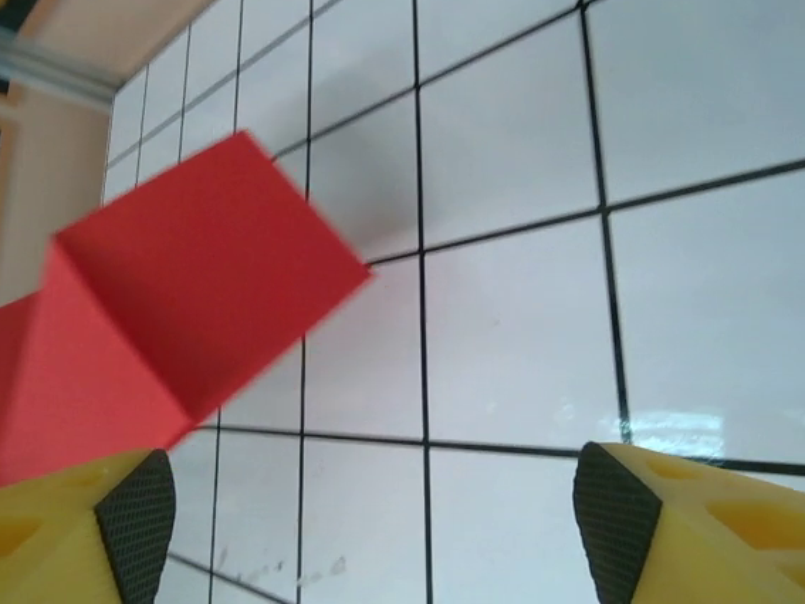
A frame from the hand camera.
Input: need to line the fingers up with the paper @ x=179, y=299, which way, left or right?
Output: left
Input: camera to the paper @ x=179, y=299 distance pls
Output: approximately 0.215 metres
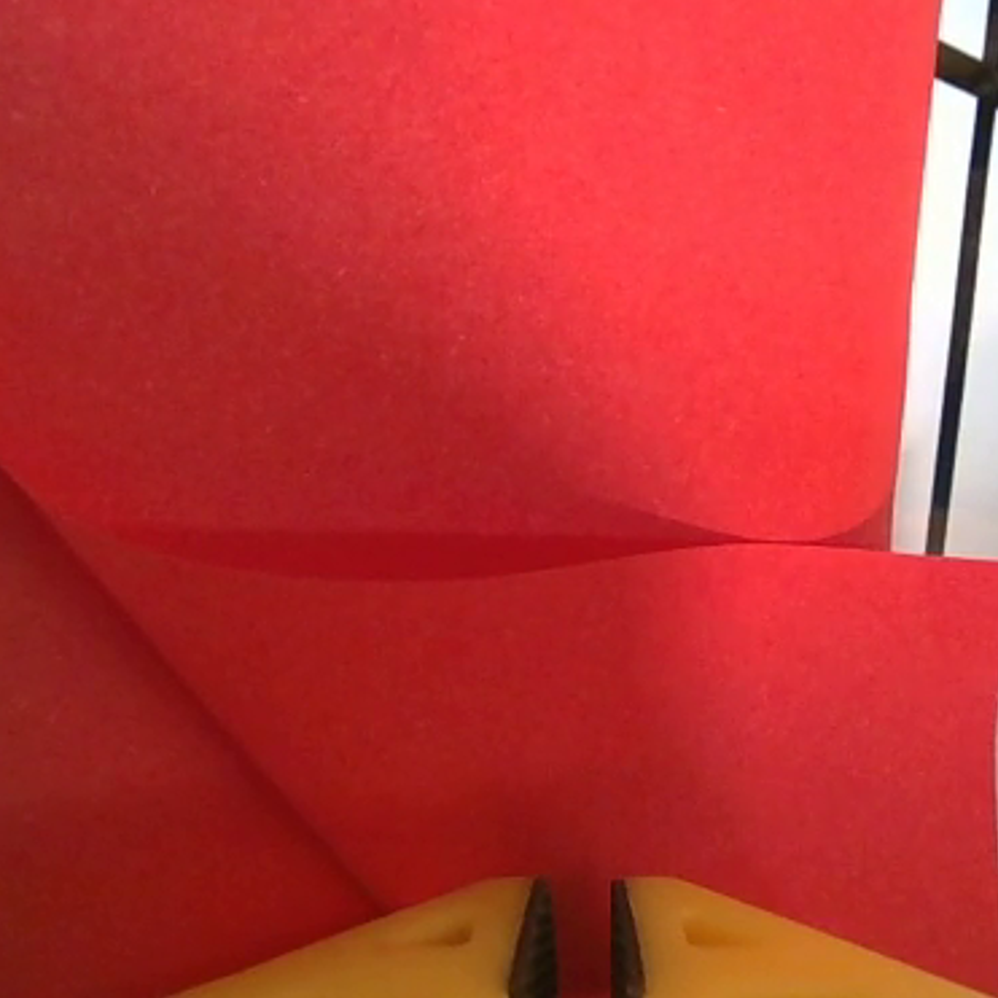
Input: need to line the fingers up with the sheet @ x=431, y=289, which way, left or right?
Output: left
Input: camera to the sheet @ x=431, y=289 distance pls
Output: approximately 0.081 metres
